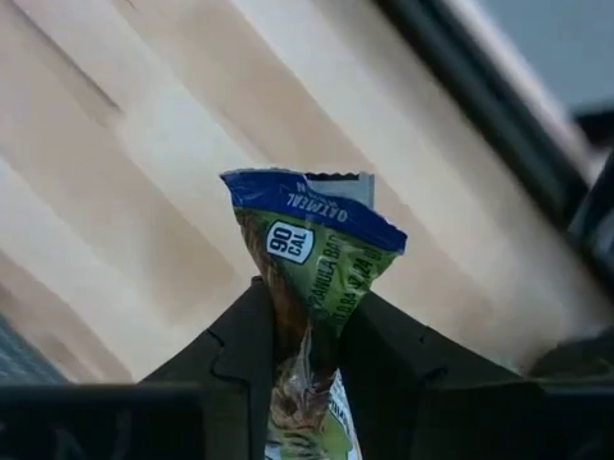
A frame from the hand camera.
farther-by the surface at column 365, row 168 vs the surface at column 308, row 257: 0.128 m.
the surface at column 417, row 247 range from camera: 0.222 m.
the surface at column 90, row 104 / the surface at column 417, row 247 distance: 0.178 m.
sensor-to-surface at column 86, row 35 distance: 0.187 m.
line length the surface at column 204, row 225 to the surface at column 308, row 257: 0.129 m.
camera depth of the surface at column 204, row 225: 0.203 m.
the surface at column 429, row 113 z-depth: 0.217 m.
the surface at column 90, row 104 range from camera: 0.190 m.
